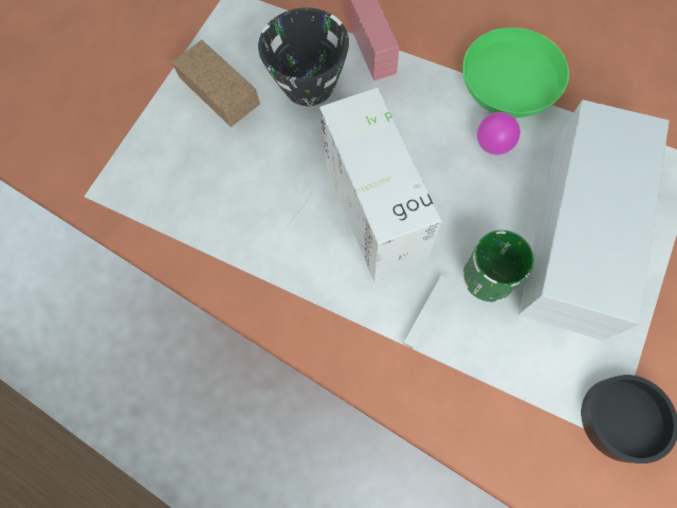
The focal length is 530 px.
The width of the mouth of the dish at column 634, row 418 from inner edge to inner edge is 0.06 m.
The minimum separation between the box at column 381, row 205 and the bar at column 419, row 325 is 0.02 m.
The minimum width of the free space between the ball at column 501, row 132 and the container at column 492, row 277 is 0.10 m.
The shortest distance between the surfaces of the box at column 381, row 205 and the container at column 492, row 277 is 0.04 m.
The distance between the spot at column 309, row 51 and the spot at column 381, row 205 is 0.26 m.
